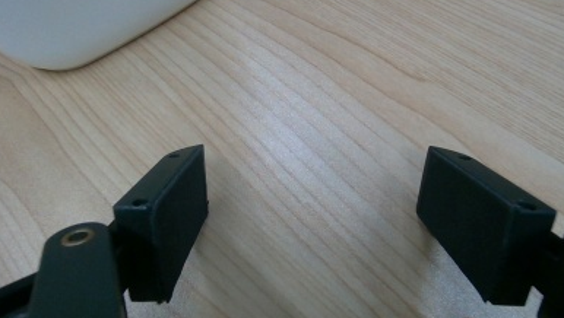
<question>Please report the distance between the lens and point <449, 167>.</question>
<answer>Around 7.8 cm</answer>
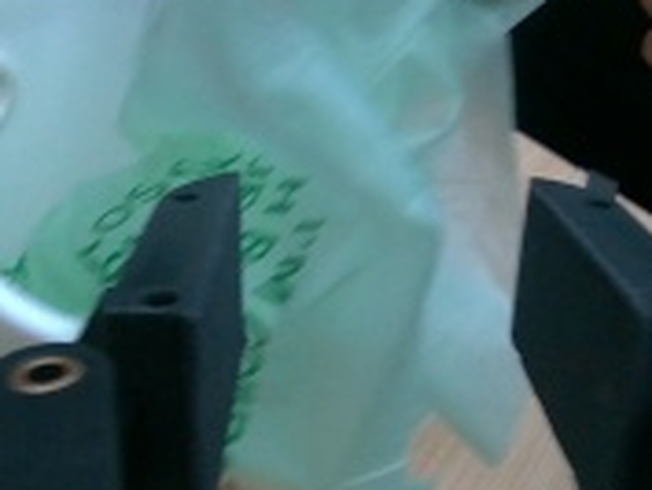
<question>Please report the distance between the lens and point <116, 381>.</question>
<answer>Around 7.1 cm</answer>
